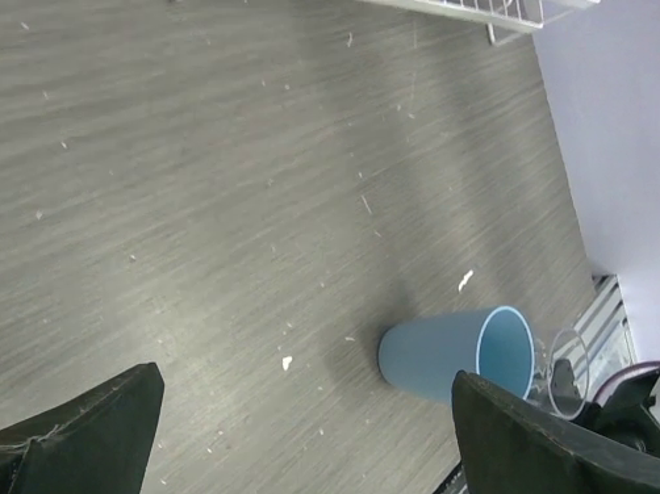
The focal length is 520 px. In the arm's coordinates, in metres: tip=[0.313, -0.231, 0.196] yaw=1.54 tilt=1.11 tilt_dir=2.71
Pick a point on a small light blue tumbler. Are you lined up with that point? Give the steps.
Small light blue tumbler: pixel (422, 354)
Going straight down, the gripper lands at: (105, 367)
Offset right in the image ≈ 0.218 m
Offset up in the image ≈ 0.011 m
Image right, in the arm's axes = (cos(yaw), sin(yaw)) = (cos(1.54), sin(1.54)) = (0.031, 1.000)
Image up, in the arm's axes = (-sin(yaw), cos(yaw)) = (-1.000, 0.031)
Move = offset right * image right + offset up * image up = 0.218 * (0.031, 1.000) + 0.011 * (-1.000, 0.031) = (-0.004, 0.218) m
Target = tip + move = (0.313, -0.231) + (-0.004, 0.218) = (0.309, -0.013) m
Length of the move = sqrt((-0.004)^2 + 0.218^2) = 0.218 m
Lined up (within 0.02 m)? 0.218 >= 0.02, so no
